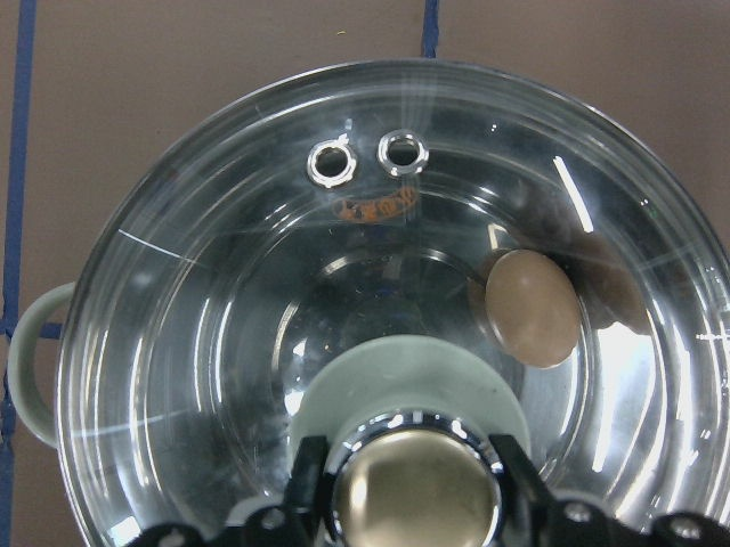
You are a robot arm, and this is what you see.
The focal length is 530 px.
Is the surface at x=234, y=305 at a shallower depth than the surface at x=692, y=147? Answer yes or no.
yes
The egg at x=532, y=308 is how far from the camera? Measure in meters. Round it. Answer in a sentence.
The egg at x=532, y=308 sits 0.24 m from the camera.
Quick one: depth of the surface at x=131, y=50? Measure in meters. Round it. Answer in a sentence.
Seen from the camera, the surface at x=131, y=50 lies at a depth of 0.32 m.
